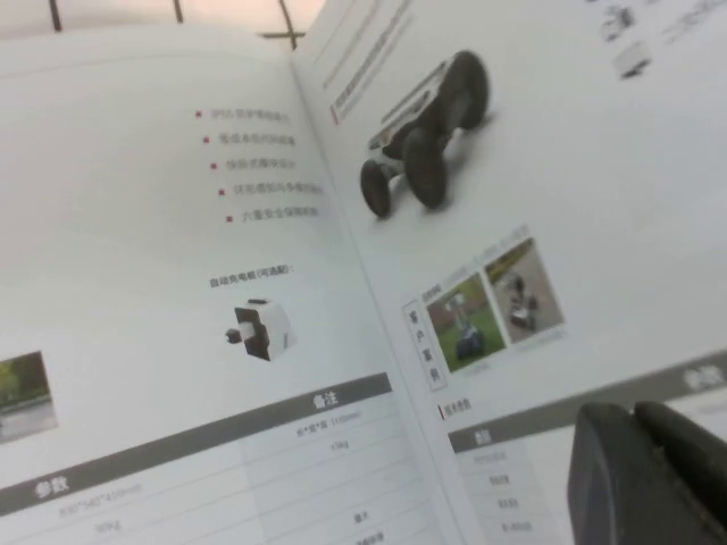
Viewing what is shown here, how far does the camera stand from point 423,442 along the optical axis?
10.46 inches

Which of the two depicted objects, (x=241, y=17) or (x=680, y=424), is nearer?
(x=680, y=424)

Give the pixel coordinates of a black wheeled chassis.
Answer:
(426, 130)

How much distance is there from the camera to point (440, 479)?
0.26m

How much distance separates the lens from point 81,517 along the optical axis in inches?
8.22

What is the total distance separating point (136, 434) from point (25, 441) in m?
0.03

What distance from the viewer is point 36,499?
20.7 cm

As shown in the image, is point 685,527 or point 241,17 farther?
point 241,17

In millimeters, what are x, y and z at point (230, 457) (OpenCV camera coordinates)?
(-43, 59, 231)

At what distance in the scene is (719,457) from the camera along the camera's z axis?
0.09m

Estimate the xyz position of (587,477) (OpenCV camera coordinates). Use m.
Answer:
(0.034, 0.030, 0.104)

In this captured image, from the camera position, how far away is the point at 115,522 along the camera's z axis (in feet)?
0.69

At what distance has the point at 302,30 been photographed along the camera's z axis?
1.118 ft

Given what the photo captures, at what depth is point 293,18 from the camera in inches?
13.46

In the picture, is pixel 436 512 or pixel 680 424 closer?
pixel 680 424

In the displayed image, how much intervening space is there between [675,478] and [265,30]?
29.8 centimetres

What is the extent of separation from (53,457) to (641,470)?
18.2 centimetres

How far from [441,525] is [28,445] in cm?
14.4
